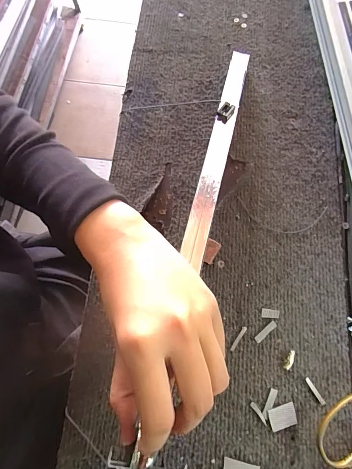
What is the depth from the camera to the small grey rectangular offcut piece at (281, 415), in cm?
28.0
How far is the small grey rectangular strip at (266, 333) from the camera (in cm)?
30.1
